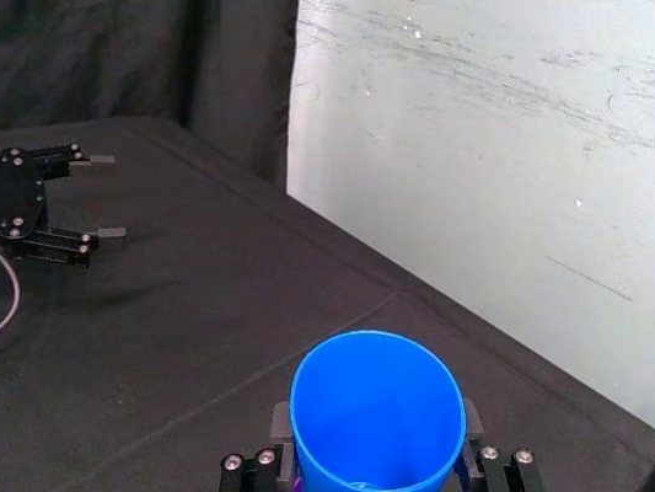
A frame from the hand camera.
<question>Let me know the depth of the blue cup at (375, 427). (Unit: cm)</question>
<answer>Approximately 19 cm.</answer>
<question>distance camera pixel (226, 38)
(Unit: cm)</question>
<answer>Approximately 82 cm.</answer>
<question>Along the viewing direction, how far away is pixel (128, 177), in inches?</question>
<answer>Approximately 25 in.</answer>
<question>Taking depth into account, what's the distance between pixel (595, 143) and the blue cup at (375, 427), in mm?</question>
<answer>Approximately 536 mm.</answer>
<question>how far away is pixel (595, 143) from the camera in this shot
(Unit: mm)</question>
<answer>Approximately 581 mm.</answer>
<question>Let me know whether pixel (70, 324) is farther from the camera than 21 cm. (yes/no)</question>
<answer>Yes.</answer>
